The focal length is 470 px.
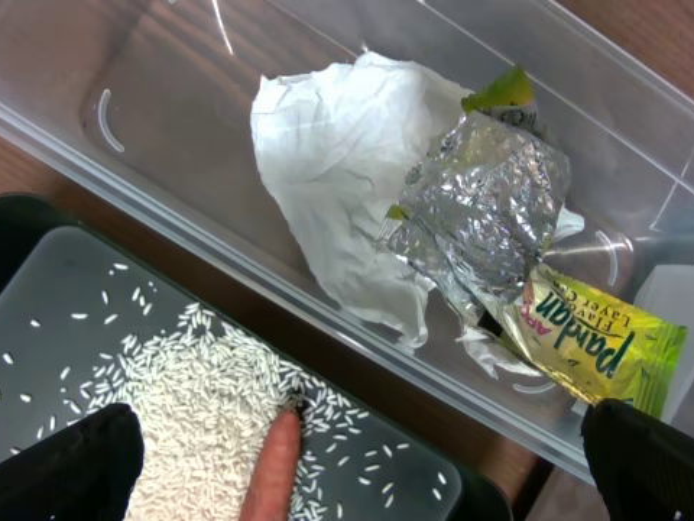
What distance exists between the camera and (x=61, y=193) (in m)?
0.231

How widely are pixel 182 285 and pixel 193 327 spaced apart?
22 mm

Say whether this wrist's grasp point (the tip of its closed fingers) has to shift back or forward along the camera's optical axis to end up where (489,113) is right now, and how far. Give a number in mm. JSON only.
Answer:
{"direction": "forward", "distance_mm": 77}

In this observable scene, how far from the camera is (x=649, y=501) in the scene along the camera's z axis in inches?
3.03

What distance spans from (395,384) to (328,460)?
0.051 metres

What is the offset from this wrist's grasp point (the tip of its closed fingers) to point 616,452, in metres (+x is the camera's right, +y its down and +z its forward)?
(0.048, 0.001, -0.011)

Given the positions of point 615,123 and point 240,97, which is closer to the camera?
point 615,123

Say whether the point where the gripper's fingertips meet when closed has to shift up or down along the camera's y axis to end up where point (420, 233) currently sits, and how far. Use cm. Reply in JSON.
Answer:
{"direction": "up", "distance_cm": 4.5}

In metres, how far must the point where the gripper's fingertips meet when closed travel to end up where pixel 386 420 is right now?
0.154

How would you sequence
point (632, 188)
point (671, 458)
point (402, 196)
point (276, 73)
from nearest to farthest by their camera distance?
point (671, 458) < point (402, 196) < point (632, 188) < point (276, 73)

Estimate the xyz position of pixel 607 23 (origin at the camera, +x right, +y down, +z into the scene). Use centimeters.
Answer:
(15.1, -13.7, 26.6)

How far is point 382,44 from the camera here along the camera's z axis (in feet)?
0.816

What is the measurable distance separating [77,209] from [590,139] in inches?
9.58

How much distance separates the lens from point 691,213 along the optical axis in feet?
0.680

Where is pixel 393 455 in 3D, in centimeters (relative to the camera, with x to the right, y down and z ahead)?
(2.4, 10.1, 24.1)

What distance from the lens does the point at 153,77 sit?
237 mm

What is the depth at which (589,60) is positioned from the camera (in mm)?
166

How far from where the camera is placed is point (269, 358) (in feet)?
0.773

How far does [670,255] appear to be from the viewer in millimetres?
238

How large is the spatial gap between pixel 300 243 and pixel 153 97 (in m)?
0.107

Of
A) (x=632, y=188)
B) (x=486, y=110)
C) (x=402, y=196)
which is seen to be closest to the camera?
(x=486, y=110)

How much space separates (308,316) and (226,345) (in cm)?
4.3

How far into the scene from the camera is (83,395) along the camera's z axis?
0.739ft

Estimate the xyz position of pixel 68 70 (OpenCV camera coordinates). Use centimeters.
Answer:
(-13.7, -9.4, 23.3)

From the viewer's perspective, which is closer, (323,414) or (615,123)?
(615,123)

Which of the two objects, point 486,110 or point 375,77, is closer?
point 486,110

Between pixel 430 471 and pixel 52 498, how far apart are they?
0.207 m
